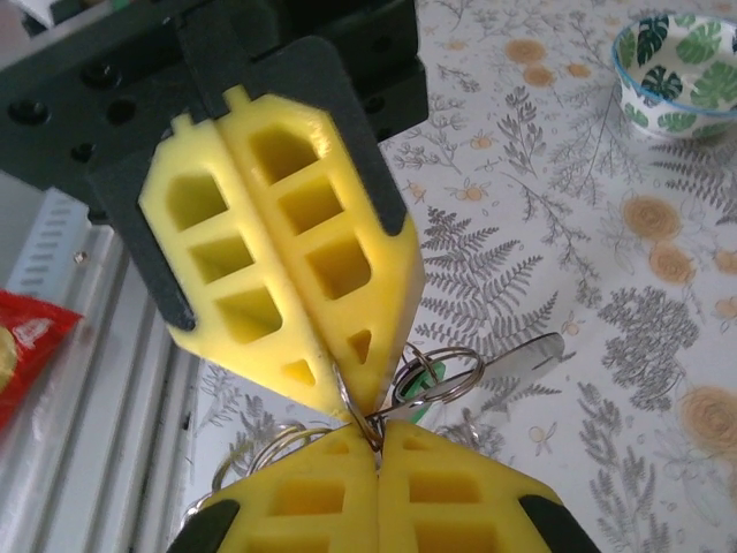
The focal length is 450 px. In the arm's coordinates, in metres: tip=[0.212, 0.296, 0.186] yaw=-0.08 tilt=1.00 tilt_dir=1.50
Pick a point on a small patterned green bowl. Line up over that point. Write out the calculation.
Small patterned green bowl: at (679, 58)
Spot straight below the gripper: (382, 513)
Offset right in the image ≈ 0.264 m
Offset up in the image ≈ 0.335 m
Image right, in the arm's axes = (cos(yaw), sin(yaw)) = (cos(-0.08), sin(-0.08)) = (0.997, -0.080)
Image up, in the arm's axes = (-sin(yaw), cos(yaw)) = (0.080, 0.997)
Move = offset right × image right + offset up × image up = 0.264 × (0.997, -0.080) + 0.335 × (0.080, 0.997) = (0.290, 0.313) m
Target = tip + move = (0.212, 0.296) + (0.290, 0.313) = (0.502, 0.609) m
Distance to move = √(0.290² + 0.313²) = 0.427 m
Lined up already (within 0.02 m)? 0.427 ≥ 0.02, so no
